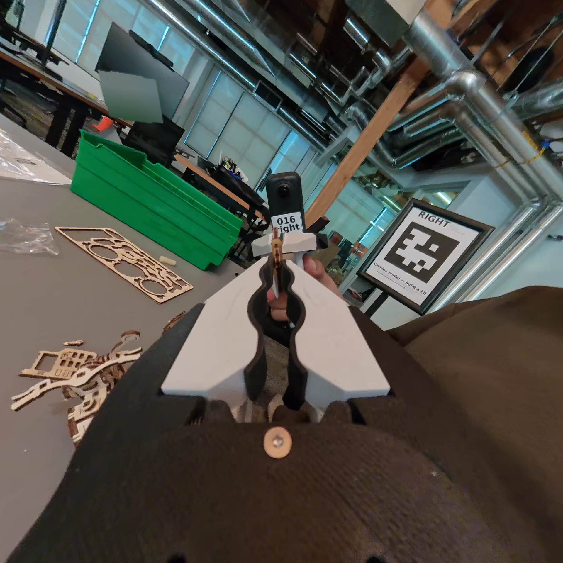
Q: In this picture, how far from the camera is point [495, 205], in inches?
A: 103.1 inches
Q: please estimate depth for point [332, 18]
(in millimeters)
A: 3022 millimeters
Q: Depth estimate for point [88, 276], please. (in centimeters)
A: 27.2 centimeters
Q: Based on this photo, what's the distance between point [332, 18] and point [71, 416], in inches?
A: 179.3 inches
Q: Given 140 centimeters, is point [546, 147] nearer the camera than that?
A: No
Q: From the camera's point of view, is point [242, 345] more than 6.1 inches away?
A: No
